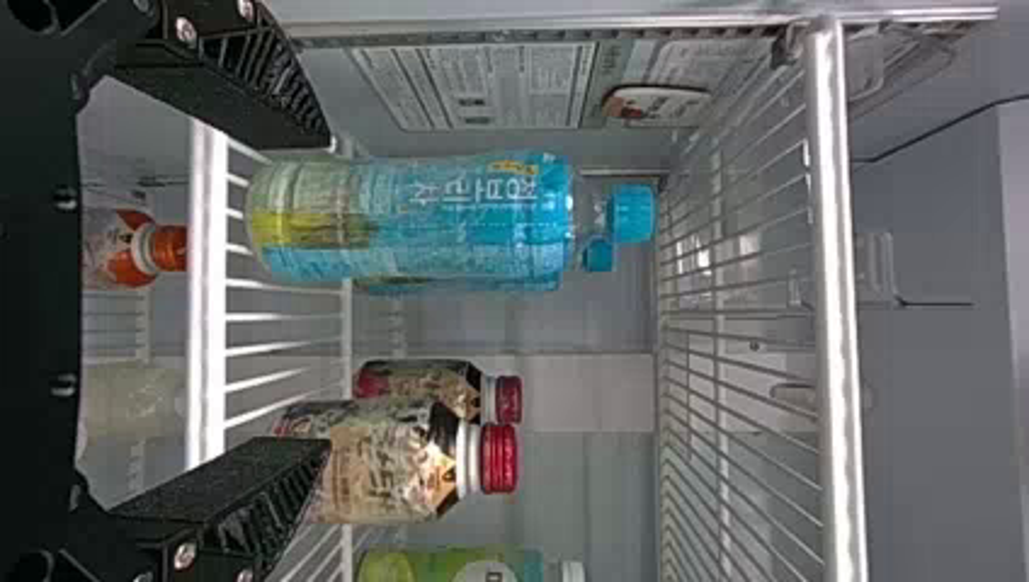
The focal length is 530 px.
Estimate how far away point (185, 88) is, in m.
0.125
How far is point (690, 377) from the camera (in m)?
0.469
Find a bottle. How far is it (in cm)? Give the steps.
Location: (134, 248)
Opposite edges: (134, 212), (134, 287)
Apparent size = 287 - 212 = 75 px
Real size ≈ 6.2 cm
Distance from the camera = focal length · real size / apparent size = 530 · 6.2 / 75 = 43.8 cm
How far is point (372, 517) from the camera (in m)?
0.270
